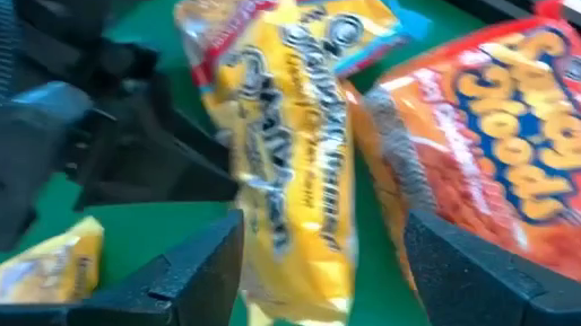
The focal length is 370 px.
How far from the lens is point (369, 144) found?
18.7 centimetres

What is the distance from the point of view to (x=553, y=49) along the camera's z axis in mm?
161

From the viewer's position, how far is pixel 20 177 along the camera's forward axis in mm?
110

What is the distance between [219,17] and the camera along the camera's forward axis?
0.777 feet

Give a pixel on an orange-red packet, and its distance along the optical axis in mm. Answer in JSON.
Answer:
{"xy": [504, 168], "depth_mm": 154}

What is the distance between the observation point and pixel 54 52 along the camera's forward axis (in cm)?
16.3

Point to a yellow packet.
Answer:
[291,191]

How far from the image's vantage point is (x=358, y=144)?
0.643 ft

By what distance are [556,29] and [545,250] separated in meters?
0.100

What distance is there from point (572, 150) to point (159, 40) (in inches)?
10.88

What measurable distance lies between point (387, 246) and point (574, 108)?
4.22 inches

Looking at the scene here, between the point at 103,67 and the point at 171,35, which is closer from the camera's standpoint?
the point at 103,67

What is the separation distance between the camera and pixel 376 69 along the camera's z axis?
0.225 m

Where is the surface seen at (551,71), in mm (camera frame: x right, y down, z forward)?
(115, -40, 159)

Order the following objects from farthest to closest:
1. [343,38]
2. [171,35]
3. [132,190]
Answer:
1. [171,35]
2. [343,38]
3. [132,190]

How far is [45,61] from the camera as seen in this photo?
161mm

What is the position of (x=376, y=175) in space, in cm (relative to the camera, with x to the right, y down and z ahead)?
(4.4, 0.6, 18.8)

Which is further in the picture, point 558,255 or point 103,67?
point 103,67

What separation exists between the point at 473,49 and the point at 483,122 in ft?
0.130
